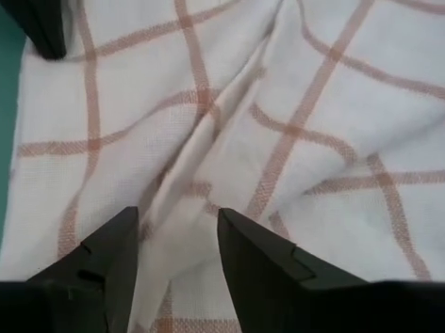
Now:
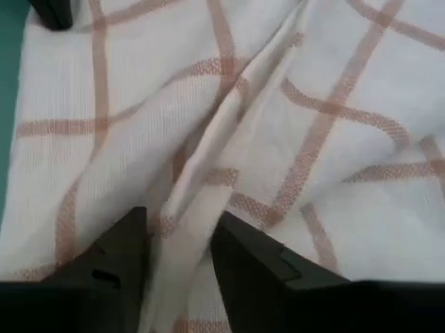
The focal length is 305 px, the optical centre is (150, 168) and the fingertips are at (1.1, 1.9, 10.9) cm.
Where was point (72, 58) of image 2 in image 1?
[66, 86]
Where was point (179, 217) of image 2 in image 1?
[160, 225]
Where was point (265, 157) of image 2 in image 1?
[237, 172]
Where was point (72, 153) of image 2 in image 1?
[68, 171]
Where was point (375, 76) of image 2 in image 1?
[329, 103]
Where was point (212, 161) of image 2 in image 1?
[189, 176]
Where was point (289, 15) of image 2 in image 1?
[255, 51]
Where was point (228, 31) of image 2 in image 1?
[202, 65]
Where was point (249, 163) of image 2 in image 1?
[222, 177]
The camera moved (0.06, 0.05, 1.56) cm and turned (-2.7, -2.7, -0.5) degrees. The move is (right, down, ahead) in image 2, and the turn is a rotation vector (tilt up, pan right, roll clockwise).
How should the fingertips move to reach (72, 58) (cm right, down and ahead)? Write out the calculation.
In image 1: (66, 86)
Lens distortion: small
Corrected for the turn = (66, 86) rotated by (2.7, 2.7, 0.5) degrees = (81, 71)
Parallax in y = 71 − 58 = 13 px
Pixels from centre = 71 − 168 = -97 px
Depth = (focal length × move down − pixels from centre × move ahead) ÷ parallax = (305 × 0.05 − (-97) × 1.56) ÷ 13 = (15.25 − (-151.32)) ÷ 13 = 166.57 ÷ 13 = 12.8 cm
Right of the camera = (x − centre x) × depth ÷ focal length = (72 − 150) × 12.8 ÷ 305 = -3.3 cm
Down from the camera = (y − centre y) × depth ÷ focal length = (58 − 168) × 12.8 ÷ 305 = -4.6 cm
Offset = (right, down, depth) − fingertips = (-3.3, -4.6, 12.8) − (1.1, 1.9, 10.9) = (-4.4, -6.5, 1.9) cm
Between the fingers? no
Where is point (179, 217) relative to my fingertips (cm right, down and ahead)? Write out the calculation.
In image 1: (160, 225)
Lens distortion: small
Corrected for the turn = (160, 225) rotated by (2.7, 2.7, 0.5) degrees = (174, 211)
Parallax in y = 211 − 217 = -6 px, too small to triangulate
Depth ≈ 9.8 cm
Right of the camera = (x − centre x) × depth ÷ focal length = (179 − 150) × 9.8 ÷ 305 = 0.9 cm
Down from the camera = (y − centre y) × depth ÷ focal length = (217 − 168) × 9.8 ÷ 305 = 1.6 cm
Offset = (right, down, depth) − fingertips = (0.9, 1.6, 9.8) − (1.1, 1.9, 10.9) = (-0.2, -0.3, -1.1) cm
Between the fingers? yes
